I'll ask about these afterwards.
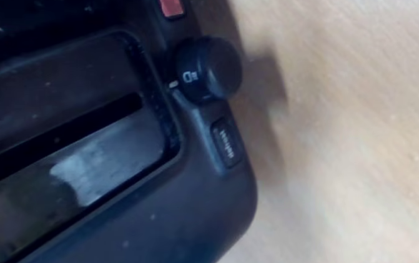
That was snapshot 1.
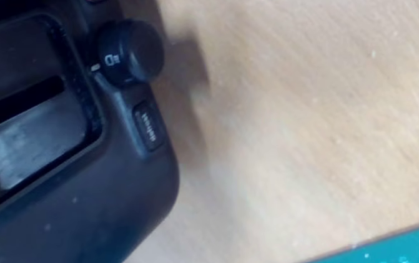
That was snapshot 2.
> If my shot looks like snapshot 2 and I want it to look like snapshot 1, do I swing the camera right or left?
left
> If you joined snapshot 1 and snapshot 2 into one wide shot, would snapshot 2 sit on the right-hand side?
yes
